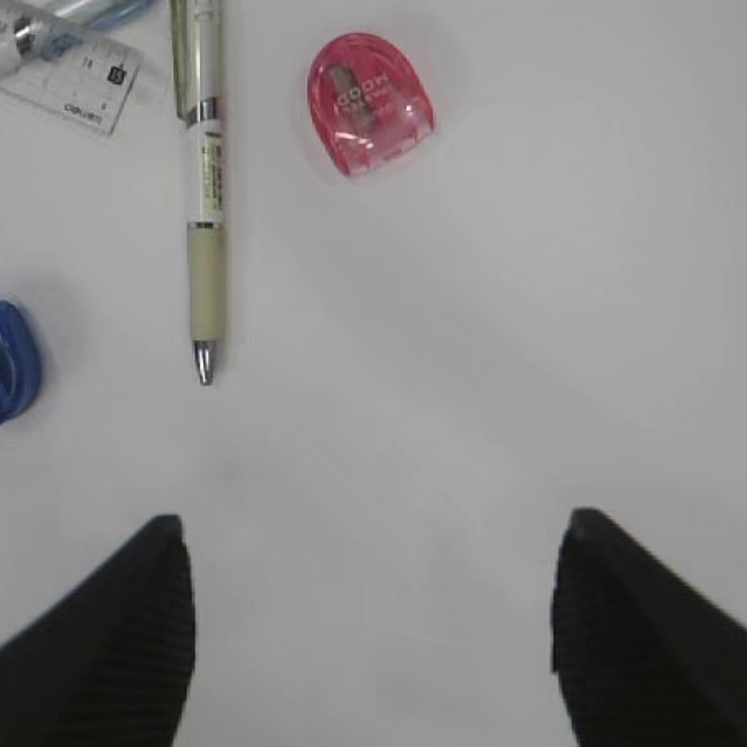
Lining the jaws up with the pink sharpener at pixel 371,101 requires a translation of 4 mm to the right and 42 mm up.
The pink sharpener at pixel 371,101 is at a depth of 265 mm.
